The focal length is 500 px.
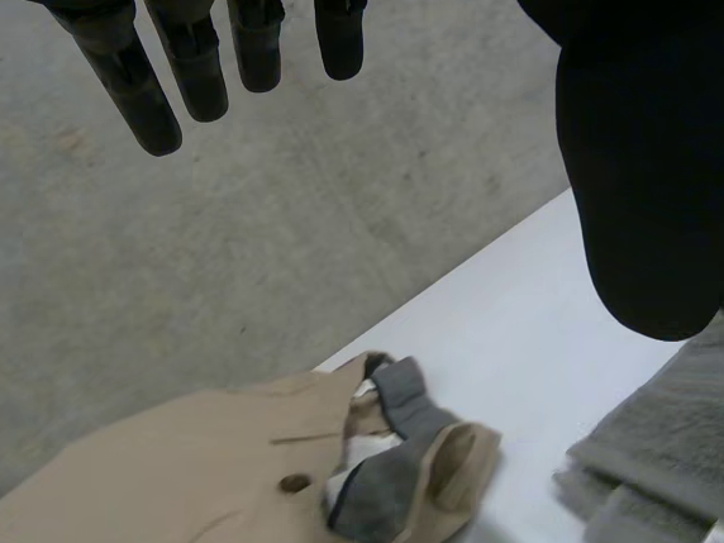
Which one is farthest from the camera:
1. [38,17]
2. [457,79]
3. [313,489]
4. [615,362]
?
[457,79]

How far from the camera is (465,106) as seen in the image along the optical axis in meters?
0.725

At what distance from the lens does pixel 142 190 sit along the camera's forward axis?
0.611 m

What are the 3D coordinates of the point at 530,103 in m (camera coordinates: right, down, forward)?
(0.258, -0.257, 0.755)

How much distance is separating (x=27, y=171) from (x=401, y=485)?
0.565m

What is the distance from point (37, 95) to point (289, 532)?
1.903 feet

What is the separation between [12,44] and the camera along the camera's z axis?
55.8 cm

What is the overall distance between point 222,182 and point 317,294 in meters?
0.194

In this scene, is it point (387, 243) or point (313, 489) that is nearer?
point (313, 489)

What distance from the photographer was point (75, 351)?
1.985 feet

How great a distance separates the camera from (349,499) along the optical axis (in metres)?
0.276

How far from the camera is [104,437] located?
0.387 metres

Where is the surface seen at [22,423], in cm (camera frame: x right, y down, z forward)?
(-41.3, 18.5, 59.6)

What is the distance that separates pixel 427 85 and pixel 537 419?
517 millimetres

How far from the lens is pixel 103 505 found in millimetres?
312

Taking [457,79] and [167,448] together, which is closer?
[167,448]

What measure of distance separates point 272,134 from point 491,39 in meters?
0.357

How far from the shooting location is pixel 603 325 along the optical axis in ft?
1.302

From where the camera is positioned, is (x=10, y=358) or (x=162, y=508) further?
(x=10, y=358)

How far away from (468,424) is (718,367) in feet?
0.493

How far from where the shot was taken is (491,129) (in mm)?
741

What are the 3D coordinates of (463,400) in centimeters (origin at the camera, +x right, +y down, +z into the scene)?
(8.4, 10.7, 41.3)

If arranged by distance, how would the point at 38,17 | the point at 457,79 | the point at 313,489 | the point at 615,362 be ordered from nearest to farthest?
the point at 313,489, the point at 615,362, the point at 38,17, the point at 457,79
